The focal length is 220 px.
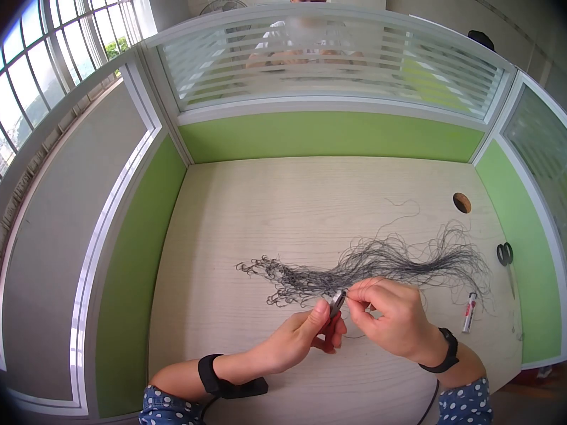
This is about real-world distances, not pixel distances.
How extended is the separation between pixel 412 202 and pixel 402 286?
0.922 feet

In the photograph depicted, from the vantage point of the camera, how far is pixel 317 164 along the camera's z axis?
47.1 centimetres

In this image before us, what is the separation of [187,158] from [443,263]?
612 mm

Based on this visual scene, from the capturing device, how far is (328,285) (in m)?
0.332

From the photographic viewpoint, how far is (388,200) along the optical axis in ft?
1.336

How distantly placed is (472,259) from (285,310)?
0.390 meters

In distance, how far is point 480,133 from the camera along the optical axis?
0.365m

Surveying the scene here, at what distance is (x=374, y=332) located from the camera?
0.599ft

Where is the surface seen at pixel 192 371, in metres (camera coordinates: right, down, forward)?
(-0.119, 0.201, 0.205)

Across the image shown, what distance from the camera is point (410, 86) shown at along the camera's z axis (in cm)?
68.9

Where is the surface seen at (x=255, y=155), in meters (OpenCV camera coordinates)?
(-0.066, -0.131, 0.488)

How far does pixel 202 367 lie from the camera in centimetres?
20.3

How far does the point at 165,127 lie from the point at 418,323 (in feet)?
1.734

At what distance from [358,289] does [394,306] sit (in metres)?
0.047

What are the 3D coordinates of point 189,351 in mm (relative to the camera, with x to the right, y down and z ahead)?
(-163, 236, 289)

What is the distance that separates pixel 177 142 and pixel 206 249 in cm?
25.3

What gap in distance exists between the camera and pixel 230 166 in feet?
1.607

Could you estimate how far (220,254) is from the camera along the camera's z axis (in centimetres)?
38.0
